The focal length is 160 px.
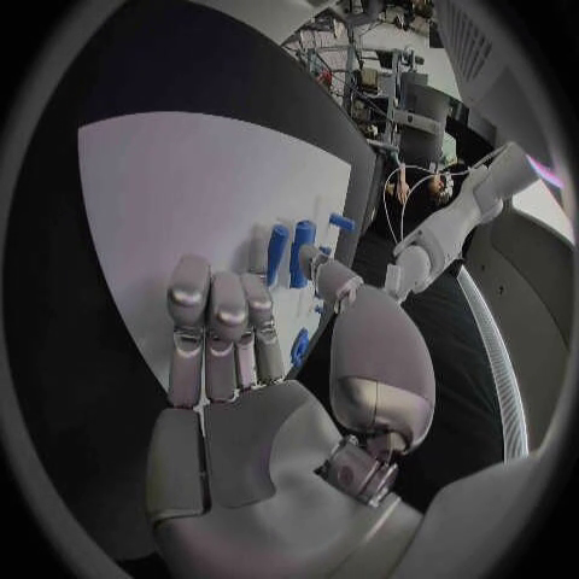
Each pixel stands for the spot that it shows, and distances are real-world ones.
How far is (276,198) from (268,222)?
0.81 inches

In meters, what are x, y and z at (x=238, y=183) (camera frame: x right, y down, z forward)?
(-0.034, -0.062, 0.107)

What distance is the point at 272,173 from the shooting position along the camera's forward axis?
12.9 cm

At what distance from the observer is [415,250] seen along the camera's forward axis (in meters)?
0.306

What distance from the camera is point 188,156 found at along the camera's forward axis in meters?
0.072

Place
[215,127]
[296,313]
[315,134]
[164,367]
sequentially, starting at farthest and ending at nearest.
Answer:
[296,313]
[315,134]
[164,367]
[215,127]

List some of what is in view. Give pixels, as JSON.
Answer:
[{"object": "small blue peg", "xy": [302, 247]}]

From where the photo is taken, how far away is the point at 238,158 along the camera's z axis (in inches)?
3.88

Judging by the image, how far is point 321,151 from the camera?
0.180 metres

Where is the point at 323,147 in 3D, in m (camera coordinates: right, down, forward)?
(0.052, -0.152, 0.184)

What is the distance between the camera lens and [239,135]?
92mm

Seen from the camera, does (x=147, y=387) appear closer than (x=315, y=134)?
Yes

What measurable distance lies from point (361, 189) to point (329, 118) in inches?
12.22

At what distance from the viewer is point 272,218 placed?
0.491 feet

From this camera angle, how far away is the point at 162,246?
0.078 metres

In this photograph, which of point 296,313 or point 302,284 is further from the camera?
point 296,313

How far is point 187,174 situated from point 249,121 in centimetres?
5.7

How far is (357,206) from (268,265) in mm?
410
